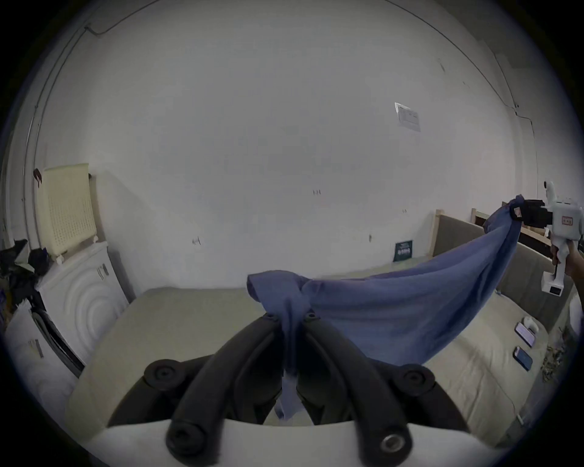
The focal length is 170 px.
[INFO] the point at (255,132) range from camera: 711 mm
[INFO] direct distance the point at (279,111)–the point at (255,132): 158 mm
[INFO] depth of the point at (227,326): 590 mm
